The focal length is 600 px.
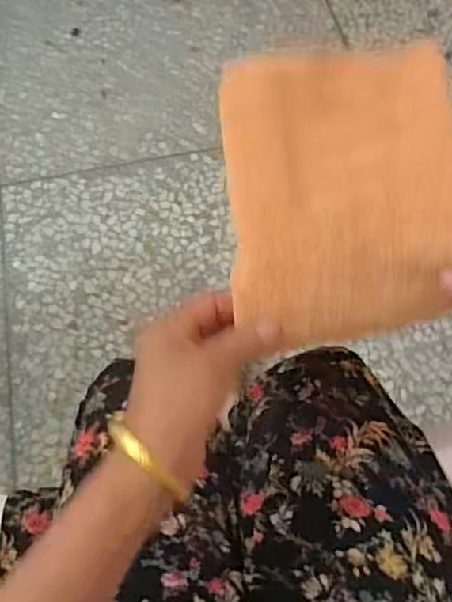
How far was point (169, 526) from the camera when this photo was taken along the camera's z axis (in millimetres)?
456

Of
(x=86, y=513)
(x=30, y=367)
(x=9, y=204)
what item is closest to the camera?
(x=86, y=513)

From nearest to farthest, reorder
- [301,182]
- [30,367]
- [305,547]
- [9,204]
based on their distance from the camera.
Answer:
[301,182], [305,547], [30,367], [9,204]

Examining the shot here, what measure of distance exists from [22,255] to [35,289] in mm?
89

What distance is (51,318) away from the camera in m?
1.125

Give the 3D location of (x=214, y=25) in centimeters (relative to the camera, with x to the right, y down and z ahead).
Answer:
(-3.0, -70.2, 150.5)

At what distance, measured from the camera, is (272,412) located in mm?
527

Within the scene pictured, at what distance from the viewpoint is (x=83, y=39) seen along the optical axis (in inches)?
58.28

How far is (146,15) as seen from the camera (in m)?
1.527

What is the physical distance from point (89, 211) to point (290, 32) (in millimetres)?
713

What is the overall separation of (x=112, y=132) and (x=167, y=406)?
1138mm

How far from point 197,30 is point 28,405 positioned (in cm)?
101.6

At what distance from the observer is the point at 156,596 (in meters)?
0.434

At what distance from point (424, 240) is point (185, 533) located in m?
0.281

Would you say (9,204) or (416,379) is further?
(9,204)

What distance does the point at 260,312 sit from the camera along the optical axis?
0.360m

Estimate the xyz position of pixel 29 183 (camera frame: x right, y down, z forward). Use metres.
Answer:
(-0.422, -0.254, 1.272)

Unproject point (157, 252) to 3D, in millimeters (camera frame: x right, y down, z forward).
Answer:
(-138, -97, 1195)

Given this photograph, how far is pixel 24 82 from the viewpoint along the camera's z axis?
55.64 inches

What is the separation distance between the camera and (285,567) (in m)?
0.455

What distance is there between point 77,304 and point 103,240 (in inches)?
5.95

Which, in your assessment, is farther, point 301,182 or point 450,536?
point 450,536

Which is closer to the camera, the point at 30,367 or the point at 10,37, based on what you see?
the point at 30,367
